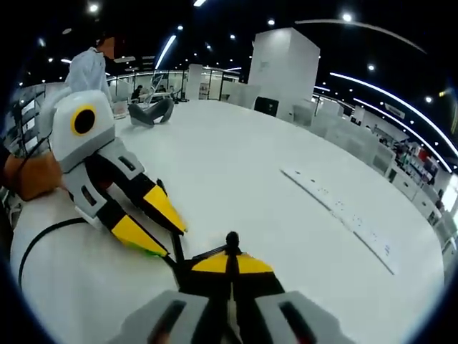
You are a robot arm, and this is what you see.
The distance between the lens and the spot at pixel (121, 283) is 84 mm.
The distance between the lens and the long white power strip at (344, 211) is 209 mm.
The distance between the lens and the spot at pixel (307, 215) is 195 mm.
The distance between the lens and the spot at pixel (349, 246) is 148 mm.
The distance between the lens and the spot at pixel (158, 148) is 313 mm.
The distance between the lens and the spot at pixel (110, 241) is 115 mm.
